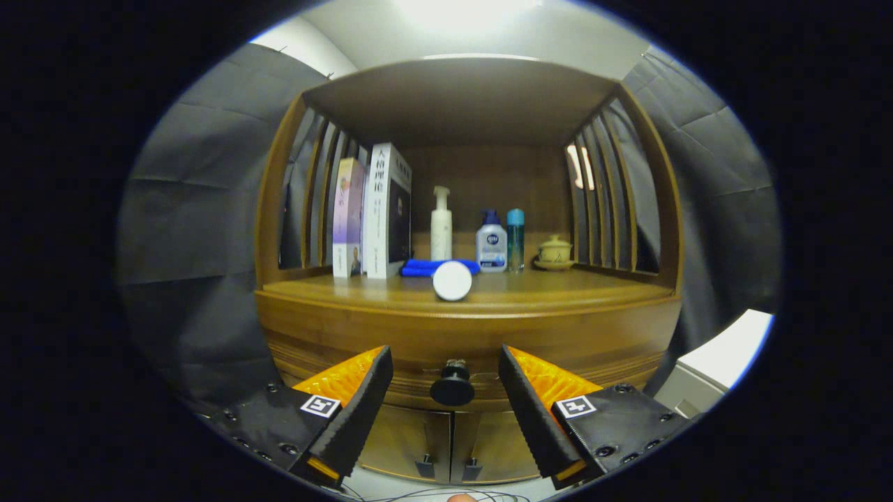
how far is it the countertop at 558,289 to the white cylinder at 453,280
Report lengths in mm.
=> 142 mm.
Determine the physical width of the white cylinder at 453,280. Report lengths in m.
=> 0.037 m.
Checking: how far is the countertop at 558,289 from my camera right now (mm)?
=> 261 mm.
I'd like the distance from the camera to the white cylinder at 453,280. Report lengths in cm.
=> 21.1 cm.
